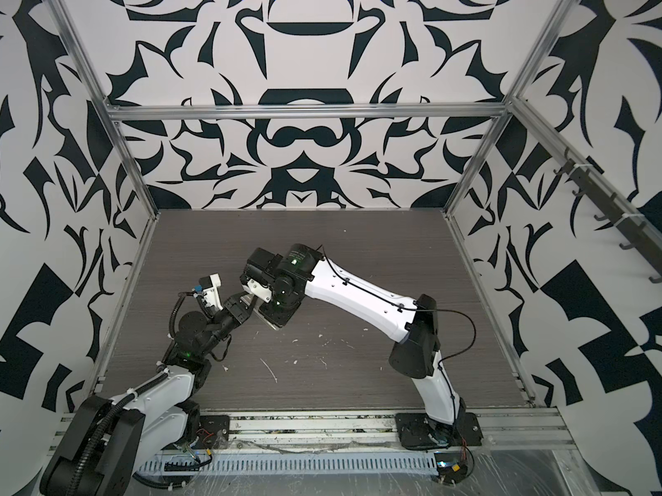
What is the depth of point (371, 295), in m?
0.515
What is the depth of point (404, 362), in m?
0.522
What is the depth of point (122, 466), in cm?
42.9
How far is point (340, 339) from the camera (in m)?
0.905
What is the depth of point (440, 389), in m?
0.580
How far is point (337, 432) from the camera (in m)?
0.764
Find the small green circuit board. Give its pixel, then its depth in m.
(451, 467), 0.717 m
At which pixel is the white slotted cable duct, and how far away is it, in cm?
(237, 463), 71.6 cm
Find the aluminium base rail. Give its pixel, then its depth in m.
(513, 431), 0.774 m
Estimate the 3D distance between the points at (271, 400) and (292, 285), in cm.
42.8
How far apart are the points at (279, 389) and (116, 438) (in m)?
0.439
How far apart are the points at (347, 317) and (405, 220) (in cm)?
80.7
